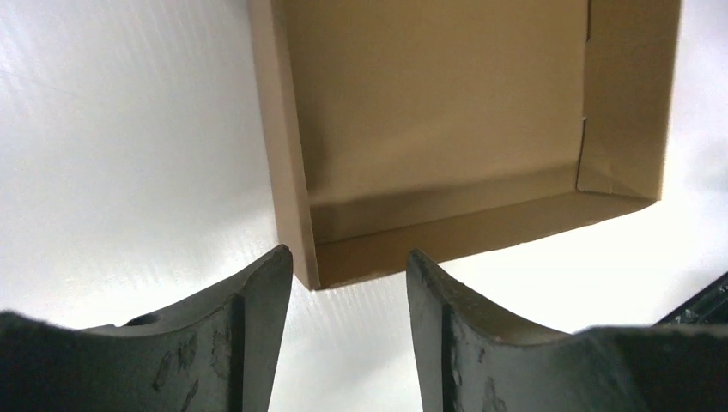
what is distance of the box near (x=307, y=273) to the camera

I'd estimate 0.164m.

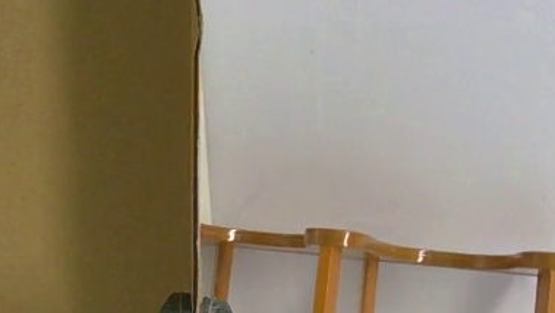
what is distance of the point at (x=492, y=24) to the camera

I'd estimate 0.478m.

